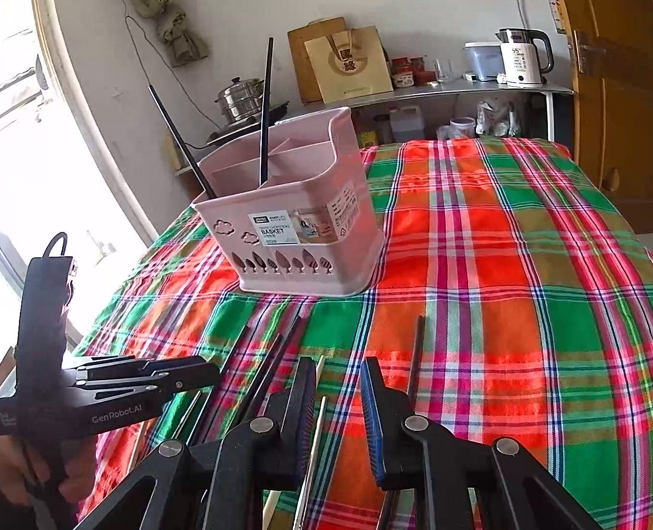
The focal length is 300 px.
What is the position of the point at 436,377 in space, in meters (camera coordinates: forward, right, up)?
(0.172, 0.070, -0.071)

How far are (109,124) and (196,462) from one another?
1537 millimetres

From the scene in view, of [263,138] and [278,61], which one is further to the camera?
[278,61]

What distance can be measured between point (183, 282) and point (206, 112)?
161.5 centimetres

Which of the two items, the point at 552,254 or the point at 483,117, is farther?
the point at 483,117

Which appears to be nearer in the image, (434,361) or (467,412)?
(467,412)

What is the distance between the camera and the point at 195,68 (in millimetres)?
1399

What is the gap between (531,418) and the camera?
0.126m

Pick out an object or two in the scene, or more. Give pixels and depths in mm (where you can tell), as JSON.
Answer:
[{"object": "metal chopstick", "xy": [316, 447]}, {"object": "steel pot", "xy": [240, 97], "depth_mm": 1224}, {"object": "wooden door", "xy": [625, 87]}, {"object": "paper bag", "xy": [352, 63], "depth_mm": 1060}, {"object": "white kettle", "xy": [522, 58]}, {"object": "pink divided chopstick basket", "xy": [299, 238], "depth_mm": 238}]

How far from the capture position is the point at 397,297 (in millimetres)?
235

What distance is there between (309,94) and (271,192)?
144.8cm

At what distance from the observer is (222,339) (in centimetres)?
26.4

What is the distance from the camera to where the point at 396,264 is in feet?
0.872

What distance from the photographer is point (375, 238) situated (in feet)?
0.949

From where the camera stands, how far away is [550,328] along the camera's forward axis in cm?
16.2

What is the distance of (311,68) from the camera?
129.6cm

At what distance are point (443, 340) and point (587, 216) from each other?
0.232 metres

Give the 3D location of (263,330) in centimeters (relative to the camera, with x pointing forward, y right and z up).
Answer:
(25.5, -5.6, -5.7)
